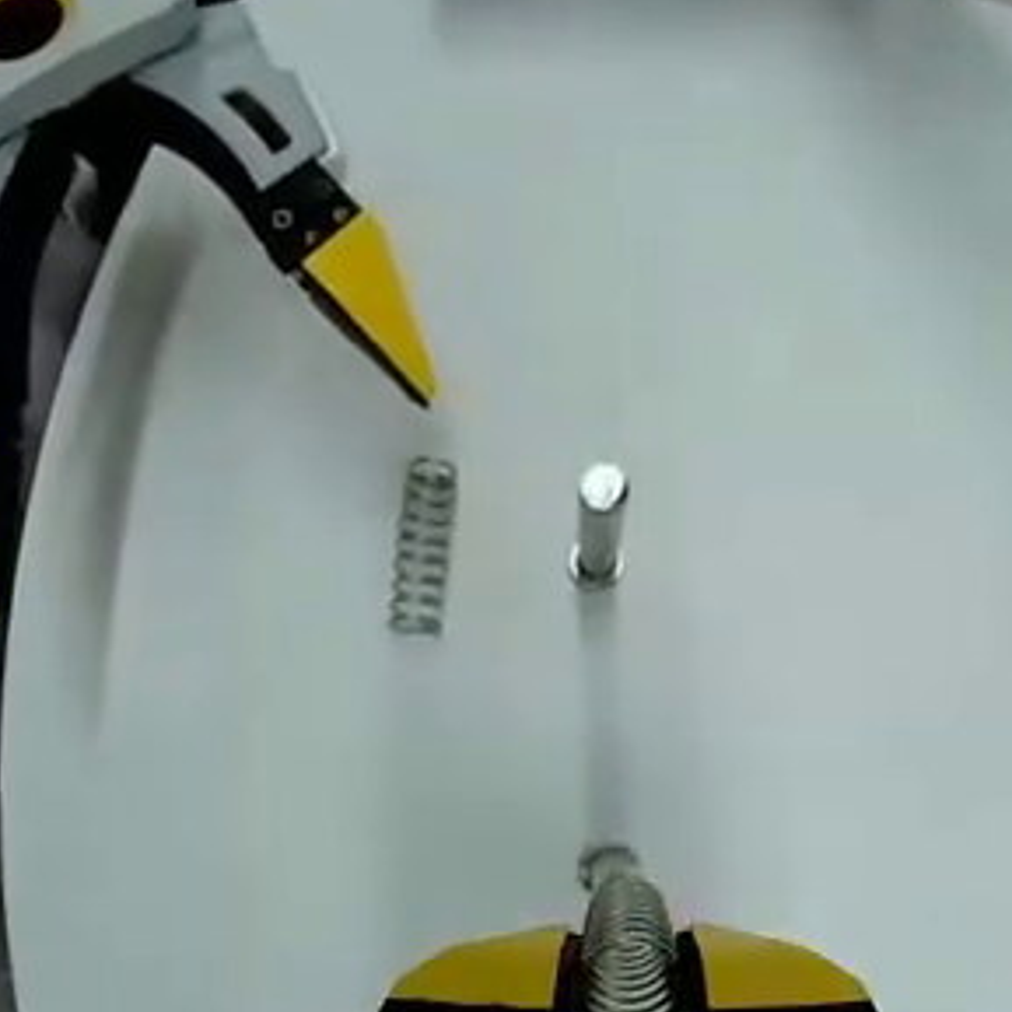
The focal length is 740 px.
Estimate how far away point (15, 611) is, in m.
0.208
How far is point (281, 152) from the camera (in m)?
0.145
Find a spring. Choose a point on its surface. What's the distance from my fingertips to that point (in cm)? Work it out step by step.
Where the fingertips would meet: pixel (624, 943), depth: about 12.5 cm
Spring: pixel (428, 481), depth: about 22.3 cm
Forward = object depth - fingertip depth = 22.3 - 12.5 = 9.8 cm
Right of the fingertips: about -5.8 cm
Down from the fingertips: about -10.0 cm
Total distance = sqrt(forward^2 + right^2 + down^2) = sqrt(9.8^2 + (-5.8)^2 + (-10.0)^2) = 15.2 cm
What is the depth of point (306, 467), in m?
0.226
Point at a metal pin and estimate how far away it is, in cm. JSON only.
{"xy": [600, 498], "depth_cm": 16.6}
